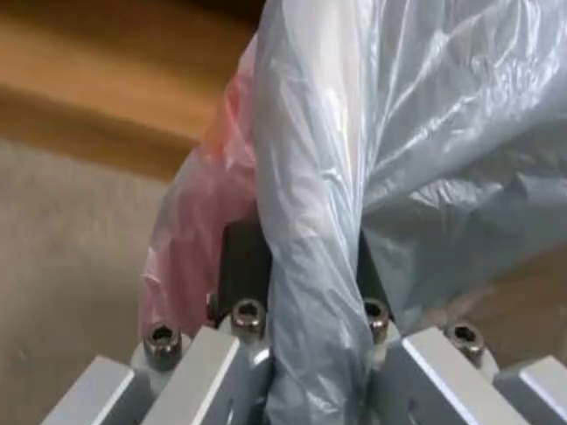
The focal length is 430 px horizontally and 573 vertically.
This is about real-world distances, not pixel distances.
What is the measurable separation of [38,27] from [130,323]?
25.0cm

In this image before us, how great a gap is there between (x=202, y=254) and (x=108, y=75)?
33.5 centimetres

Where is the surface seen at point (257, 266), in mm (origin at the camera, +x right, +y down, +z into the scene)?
(-7, 11, 118)

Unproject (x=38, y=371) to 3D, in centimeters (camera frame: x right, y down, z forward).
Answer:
(-20.2, 9.8, 33.5)

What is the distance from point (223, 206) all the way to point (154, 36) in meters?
0.386

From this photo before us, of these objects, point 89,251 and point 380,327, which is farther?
point 89,251

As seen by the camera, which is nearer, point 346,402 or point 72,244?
point 346,402

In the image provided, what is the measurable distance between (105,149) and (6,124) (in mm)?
98

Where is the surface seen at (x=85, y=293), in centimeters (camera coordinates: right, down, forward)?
(-18.3, 5.6, 38.0)

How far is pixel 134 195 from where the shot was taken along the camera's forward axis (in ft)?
1.473

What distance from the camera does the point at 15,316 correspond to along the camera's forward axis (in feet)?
1.136

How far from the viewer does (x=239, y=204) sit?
0.143m

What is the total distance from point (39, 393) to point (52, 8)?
30.1 centimetres

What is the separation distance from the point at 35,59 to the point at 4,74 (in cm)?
3.3

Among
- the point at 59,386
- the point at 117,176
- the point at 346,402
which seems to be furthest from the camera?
the point at 117,176

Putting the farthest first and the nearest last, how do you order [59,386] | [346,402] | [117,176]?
[117,176] → [59,386] → [346,402]

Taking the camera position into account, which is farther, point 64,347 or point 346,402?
point 64,347

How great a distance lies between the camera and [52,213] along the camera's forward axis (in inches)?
15.81

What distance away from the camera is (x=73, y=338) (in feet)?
1.173

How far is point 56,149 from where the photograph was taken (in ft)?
1.418

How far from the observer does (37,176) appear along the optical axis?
414 millimetres

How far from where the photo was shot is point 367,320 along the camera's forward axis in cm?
10.6

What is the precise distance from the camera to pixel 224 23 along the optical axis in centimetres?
53.6
